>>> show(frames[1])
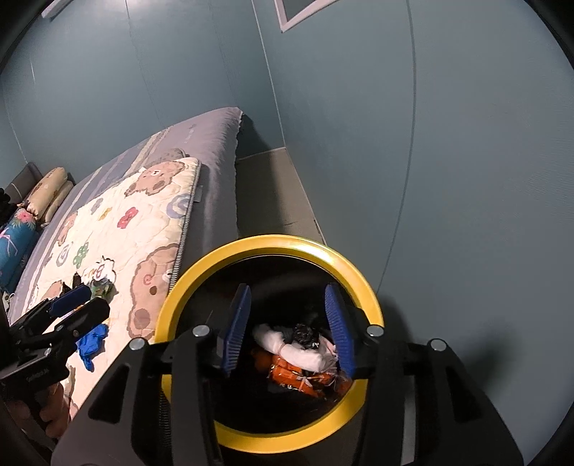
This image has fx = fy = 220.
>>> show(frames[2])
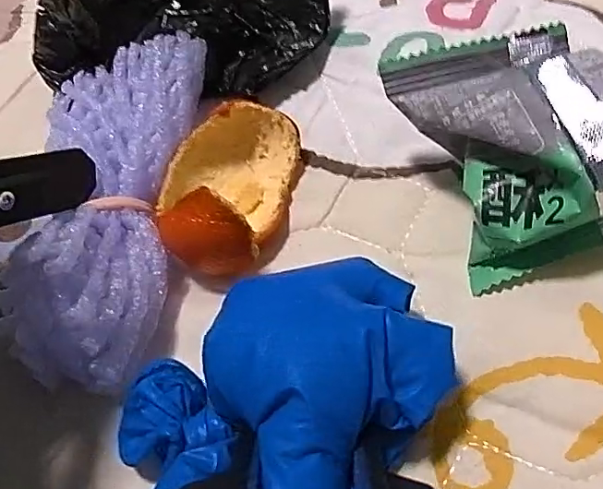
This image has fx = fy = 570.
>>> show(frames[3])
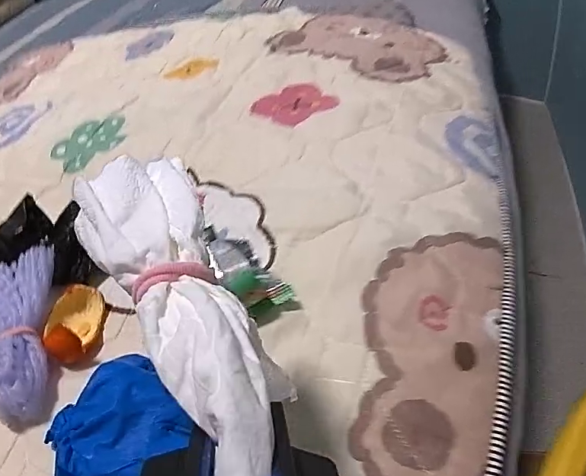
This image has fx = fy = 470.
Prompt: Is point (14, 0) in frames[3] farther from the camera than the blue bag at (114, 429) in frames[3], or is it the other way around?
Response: Point (14, 0) in frames[3]

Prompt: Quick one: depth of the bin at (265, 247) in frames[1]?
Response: 300 mm

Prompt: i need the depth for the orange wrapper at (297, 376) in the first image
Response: 338 mm

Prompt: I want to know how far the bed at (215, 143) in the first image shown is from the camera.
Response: 855 mm

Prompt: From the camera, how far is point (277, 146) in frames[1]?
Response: 1706 mm

